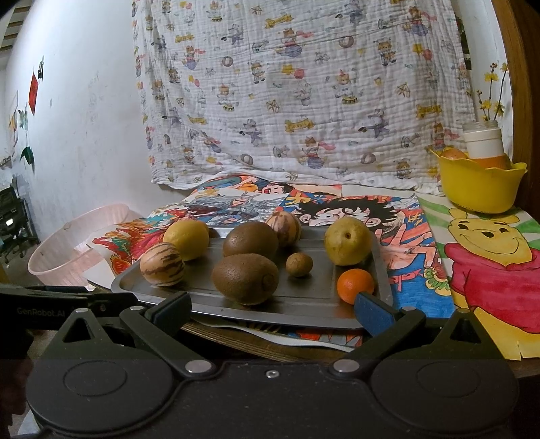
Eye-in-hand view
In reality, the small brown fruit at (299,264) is 30 mm wide.
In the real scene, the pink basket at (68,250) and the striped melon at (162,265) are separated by 1134 mm, point to point.
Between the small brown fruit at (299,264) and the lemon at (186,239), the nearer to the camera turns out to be the small brown fruit.
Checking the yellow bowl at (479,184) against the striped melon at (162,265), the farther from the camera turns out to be the yellow bowl.
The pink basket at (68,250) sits 940 mm from the camera.
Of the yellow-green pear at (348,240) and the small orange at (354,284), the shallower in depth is the small orange.
